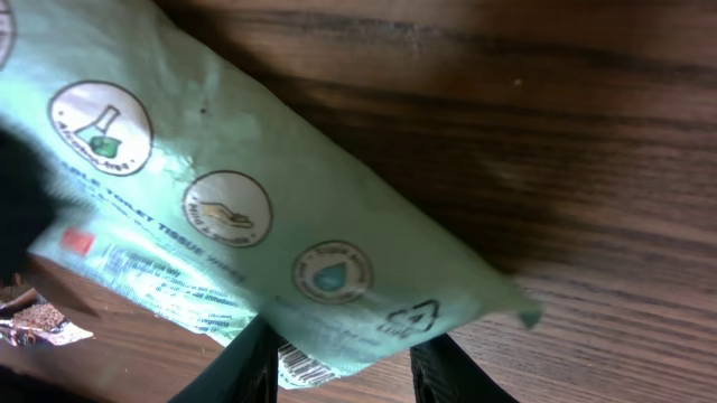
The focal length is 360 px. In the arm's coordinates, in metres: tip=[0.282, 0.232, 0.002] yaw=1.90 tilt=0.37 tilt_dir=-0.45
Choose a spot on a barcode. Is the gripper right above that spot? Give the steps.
Barcode: at (307, 371)
Where the gripper would land: (354, 333)
Offset right in the image ≈ -0.009 m
Offset up in the image ≈ -0.003 m
Image right, in the arm's axes = (cos(yaw), sin(yaw)) = (cos(1.90), sin(1.90)) = (-0.323, 0.946)
Image up, in the arm's axes = (-sin(yaw), cos(yaw)) = (-0.946, -0.323)
Move = offset right · image right + offset up · image up = -0.009 · (-0.323, 0.946) + (-0.003) · (-0.946, -0.323) = (0.006, -0.008) m
New position = tip + move = (0.282, 0.232) + (0.006, -0.008) = (0.288, 0.224) m
Distance to move = √(0.006² + (-0.008)²) = 0.010 m
Lined up (within 0.02 m)? 0.010 < 0.02, so yes
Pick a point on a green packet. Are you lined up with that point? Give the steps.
Green packet: at (250, 225)
Where the gripper would land: (354, 333)
Offset right in the image ≈ -0.016 m
Offset up in the image ≈ 0.043 m
Image right, in the arm's axes = (cos(yaw), sin(yaw)) = (cos(1.90), sin(1.90)) = (-0.323, 0.946)
Image up, in the arm's axes = (-sin(yaw), cos(yaw)) = (-0.946, -0.323)
Move = offset right · image right + offset up · image up = -0.016 · (-0.323, 0.946) + 0.043 · (-0.946, -0.323) = (-0.036, -0.029) m
New position = tip + move = (0.282, 0.232) + (-0.036, -0.029) = (0.246, 0.203) m
Distance to move = √((-0.036)² + (-0.029)²) = 0.046 m
Lined up (within 0.02 m)? 0.046 ≥ 0.02, so no
